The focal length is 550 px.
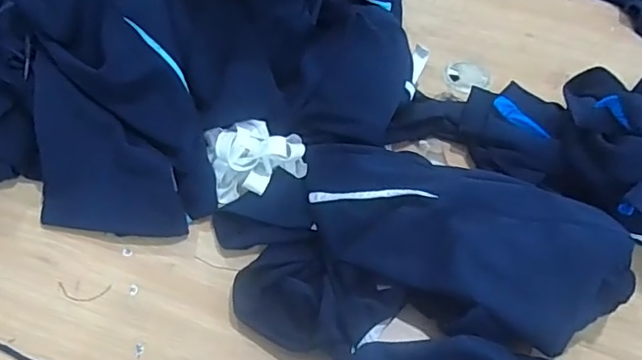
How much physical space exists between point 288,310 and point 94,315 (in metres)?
0.188

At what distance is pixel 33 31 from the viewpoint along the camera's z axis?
575mm

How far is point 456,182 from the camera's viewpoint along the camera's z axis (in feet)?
1.835

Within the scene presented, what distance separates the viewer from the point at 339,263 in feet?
1.750

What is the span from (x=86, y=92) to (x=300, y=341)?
333mm

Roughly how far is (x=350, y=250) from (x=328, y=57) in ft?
0.794

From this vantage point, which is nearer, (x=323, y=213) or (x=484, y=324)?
(x=484, y=324)

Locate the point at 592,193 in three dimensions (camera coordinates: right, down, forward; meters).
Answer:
(0.289, 0.014, 0.595)

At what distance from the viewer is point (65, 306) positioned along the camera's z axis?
0.528 m

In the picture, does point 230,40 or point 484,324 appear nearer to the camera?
point 484,324

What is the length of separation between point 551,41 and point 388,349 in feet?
1.861

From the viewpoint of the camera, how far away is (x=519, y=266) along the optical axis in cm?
50.0

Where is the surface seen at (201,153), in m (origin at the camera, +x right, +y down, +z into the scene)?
(-0.129, -0.028, 0.591)

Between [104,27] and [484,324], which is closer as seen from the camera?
[484,324]

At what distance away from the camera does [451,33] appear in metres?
0.814

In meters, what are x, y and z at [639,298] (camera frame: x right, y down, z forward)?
(0.325, 0.121, 0.571)

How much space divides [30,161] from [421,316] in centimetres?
45.9

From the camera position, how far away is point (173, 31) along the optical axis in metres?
0.566

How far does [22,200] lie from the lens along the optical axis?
0.598m

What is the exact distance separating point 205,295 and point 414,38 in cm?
48.5

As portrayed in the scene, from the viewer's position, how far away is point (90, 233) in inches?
22.76
